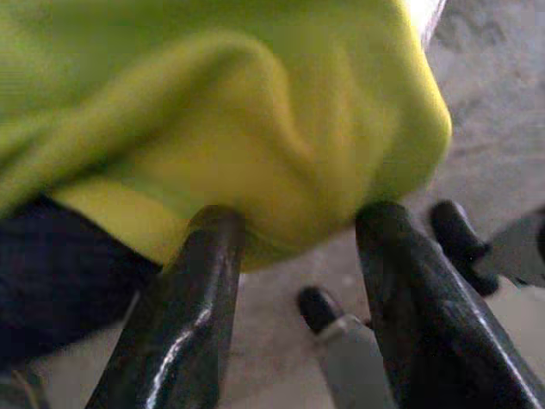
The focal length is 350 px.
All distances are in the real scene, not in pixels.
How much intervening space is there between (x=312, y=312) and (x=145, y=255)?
60.7 cm

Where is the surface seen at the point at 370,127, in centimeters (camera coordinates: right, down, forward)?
(2.3, -1.8, 7.9)

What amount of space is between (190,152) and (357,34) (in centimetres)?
5.2

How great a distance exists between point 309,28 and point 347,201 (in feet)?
0.14

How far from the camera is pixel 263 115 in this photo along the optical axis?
0.08 meters

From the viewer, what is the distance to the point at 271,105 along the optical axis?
0.264 feet

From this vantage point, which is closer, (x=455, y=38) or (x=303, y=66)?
(x=303, y=66)

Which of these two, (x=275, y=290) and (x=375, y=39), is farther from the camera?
(x=275, y=290)

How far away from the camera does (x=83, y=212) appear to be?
95 millimetres

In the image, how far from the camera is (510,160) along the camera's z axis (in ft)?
2.20

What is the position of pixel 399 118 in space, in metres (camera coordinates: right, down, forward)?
(0.029, -0.020, 0.079)

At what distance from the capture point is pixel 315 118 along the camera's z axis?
3.16 inches

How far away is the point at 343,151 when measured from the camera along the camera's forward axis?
0.264 ft

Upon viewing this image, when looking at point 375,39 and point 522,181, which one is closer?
point 375,39

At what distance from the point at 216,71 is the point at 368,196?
0.05 m

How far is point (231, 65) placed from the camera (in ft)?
0.26

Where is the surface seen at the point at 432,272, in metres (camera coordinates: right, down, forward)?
(0.030, 0.013, 0.064)

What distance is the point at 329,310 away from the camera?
2.127 feet

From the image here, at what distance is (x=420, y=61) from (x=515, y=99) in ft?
2.54

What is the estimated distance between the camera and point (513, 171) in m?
0.67
